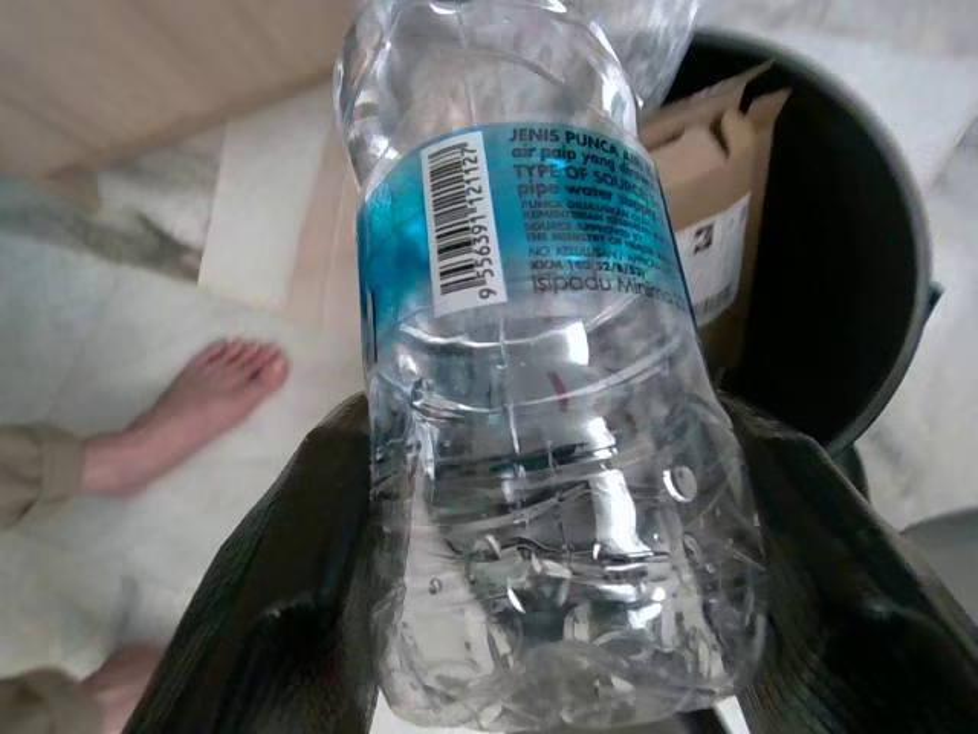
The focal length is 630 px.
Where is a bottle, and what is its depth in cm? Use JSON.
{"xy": [569, 565], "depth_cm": 7.2}
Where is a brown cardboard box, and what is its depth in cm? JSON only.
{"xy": [708, 146], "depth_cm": 38.3}
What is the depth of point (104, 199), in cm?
74.2
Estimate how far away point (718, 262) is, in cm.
44.4
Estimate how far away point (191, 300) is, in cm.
71.8
